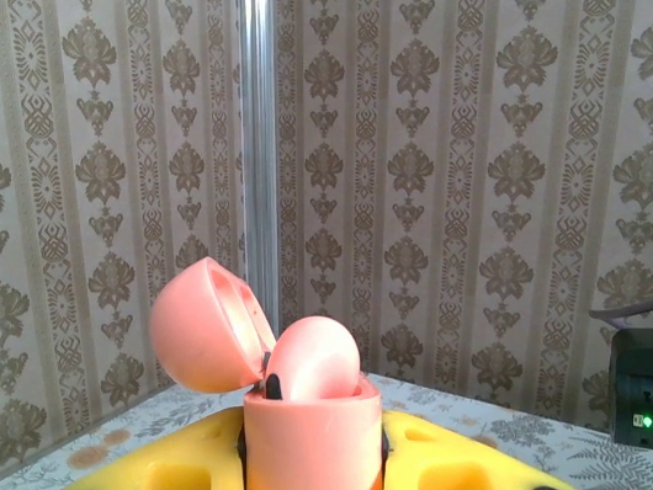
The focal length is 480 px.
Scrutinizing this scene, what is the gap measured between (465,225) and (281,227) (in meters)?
0.308

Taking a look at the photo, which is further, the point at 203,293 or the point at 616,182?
the point at 616,182

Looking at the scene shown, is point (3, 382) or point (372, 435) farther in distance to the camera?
point (3, 382)

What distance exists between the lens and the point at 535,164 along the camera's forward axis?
2.007 feet

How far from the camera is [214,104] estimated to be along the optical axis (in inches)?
28.56

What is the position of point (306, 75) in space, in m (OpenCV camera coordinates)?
(-0.032, -0.262, 0.750)

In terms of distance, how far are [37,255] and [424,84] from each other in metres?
0.527

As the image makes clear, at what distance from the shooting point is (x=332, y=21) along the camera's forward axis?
714mm

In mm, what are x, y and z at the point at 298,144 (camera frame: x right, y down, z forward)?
(-45, -161, 777)

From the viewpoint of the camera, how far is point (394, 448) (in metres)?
0.071

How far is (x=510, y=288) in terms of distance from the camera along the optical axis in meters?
0.650

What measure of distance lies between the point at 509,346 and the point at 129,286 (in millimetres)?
520

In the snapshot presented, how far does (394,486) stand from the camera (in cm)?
6.1

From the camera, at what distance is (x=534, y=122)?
0.606 metres

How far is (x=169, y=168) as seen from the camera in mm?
659

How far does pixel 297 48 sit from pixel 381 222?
0.981 ft

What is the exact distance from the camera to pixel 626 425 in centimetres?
28.3

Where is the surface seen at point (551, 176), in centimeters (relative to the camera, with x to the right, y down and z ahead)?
(27.7, -8.4, 60.5)

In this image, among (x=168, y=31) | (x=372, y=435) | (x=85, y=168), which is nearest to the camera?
(x=372, y=435)

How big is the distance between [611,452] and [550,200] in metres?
0.296

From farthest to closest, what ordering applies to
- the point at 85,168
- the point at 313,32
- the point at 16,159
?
1. the point at 313,32
2. the point at 85,168
3. the point at 16,159

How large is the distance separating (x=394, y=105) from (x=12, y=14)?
0.465 meters

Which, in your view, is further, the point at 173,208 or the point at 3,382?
the point at 173,208
